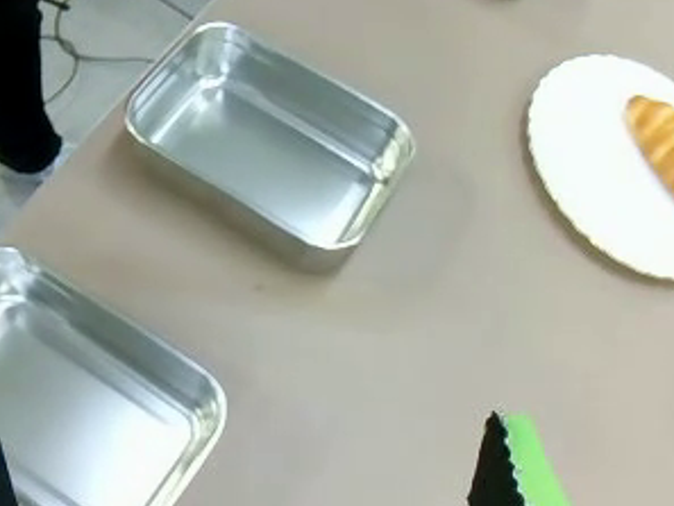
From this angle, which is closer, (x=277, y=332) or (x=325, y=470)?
(x=325, y=470)

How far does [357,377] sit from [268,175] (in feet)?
0.531

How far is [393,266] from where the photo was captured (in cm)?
59.1

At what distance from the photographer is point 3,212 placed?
1465 millimetres

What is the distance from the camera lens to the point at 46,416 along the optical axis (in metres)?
0.482

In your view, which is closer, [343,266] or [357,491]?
[357,491]

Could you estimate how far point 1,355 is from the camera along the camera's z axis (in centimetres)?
49.1

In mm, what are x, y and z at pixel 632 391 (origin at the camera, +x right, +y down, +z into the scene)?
(225, 103, 592)

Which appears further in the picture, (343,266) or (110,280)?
(343,266)

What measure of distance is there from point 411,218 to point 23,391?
30.3 cm

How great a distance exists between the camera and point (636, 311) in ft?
2.049

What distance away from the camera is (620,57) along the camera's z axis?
0.731m

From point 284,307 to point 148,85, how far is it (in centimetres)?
17.9

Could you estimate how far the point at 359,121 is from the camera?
0.598 metres

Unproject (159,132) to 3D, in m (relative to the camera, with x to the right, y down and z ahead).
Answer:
(-0.127, -0.087, 0.581)

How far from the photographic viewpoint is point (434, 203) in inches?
24.60

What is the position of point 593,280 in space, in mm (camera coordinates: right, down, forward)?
(202, 22, 628)

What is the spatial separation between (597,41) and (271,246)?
0.411 meters

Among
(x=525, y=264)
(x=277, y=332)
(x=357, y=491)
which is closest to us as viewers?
(x=357, y=491)

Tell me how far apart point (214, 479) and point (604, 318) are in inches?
12.54

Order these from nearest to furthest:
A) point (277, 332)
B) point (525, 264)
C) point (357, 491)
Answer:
point (357, 491)
point (277, 332)
point (525, 264)

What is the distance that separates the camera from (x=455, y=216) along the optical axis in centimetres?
62.4

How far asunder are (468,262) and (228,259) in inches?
7.03
